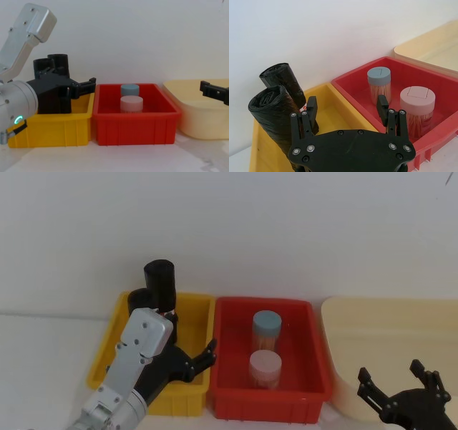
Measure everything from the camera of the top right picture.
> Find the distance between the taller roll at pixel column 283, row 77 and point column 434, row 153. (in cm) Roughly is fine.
Around 28cm.
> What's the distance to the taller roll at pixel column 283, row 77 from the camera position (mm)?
Somewhere near 224mm.
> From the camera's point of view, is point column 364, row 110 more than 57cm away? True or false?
False
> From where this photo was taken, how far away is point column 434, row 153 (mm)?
236mm, roughly.
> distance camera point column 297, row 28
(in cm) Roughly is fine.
It's 28cm away.
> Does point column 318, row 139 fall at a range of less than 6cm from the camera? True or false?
False
